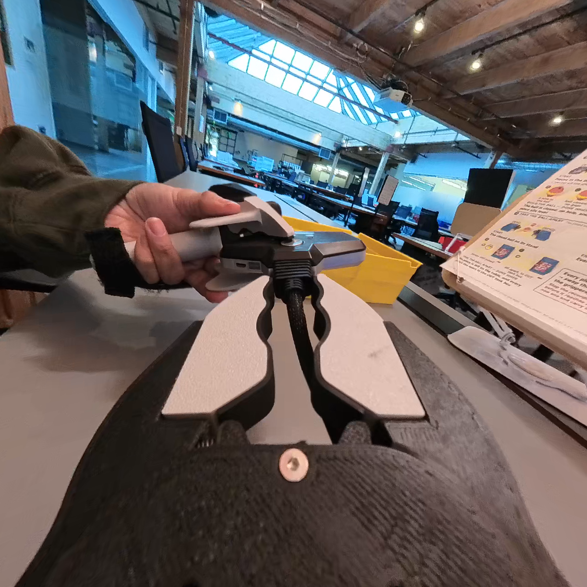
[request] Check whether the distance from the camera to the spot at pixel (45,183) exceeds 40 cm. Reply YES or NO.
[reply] NO.
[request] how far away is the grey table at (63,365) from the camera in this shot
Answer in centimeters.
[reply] About 19.8 cm.
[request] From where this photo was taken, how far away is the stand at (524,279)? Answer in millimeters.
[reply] About 360 mm.
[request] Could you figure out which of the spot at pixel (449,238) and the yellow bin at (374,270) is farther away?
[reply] The spot at pixel (449,238).
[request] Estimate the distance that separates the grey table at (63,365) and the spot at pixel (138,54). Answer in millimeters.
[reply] About 7122 mm.
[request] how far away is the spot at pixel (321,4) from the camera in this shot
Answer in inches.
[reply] About 154.6 in.
